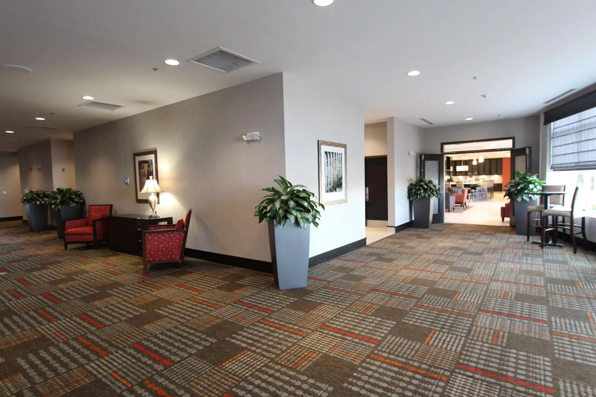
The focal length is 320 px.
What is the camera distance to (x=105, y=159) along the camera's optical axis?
25.4 feet

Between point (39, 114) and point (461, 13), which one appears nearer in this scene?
point (461, 13)

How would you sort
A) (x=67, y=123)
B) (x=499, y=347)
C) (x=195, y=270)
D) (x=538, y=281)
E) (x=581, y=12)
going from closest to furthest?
(x=499, y=347) → (x=581, y=12) → (x=538, y=281) → (x=195, y=270) → (x=67, y=123)

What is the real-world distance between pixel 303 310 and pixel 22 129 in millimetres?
8969

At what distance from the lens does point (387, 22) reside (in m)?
3.09

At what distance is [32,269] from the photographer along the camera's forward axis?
209 inches

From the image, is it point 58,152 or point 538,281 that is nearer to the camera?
point 538,281

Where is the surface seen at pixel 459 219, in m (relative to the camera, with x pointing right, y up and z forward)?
(5.15, -0.66, 10.27)

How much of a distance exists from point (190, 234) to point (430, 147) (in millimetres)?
7605

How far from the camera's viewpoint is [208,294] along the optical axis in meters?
3.89

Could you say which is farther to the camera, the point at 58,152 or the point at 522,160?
the point at 58,152

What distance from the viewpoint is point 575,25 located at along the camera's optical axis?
327cm

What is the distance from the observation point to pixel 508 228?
829cm

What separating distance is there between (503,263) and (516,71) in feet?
9.44

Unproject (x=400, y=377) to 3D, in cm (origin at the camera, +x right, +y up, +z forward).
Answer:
(70, -122, 218)

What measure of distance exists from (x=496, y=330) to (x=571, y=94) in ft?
19.3

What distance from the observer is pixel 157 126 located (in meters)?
6.31

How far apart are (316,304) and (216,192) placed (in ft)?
8.87

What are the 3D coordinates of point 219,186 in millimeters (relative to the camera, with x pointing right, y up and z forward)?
(-1282, 200, 5254)

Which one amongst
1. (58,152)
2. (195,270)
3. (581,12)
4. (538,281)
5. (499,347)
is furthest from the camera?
(58,152)

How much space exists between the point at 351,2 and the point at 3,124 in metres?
8.76

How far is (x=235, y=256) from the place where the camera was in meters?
5.12

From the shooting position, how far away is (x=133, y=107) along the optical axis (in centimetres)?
621
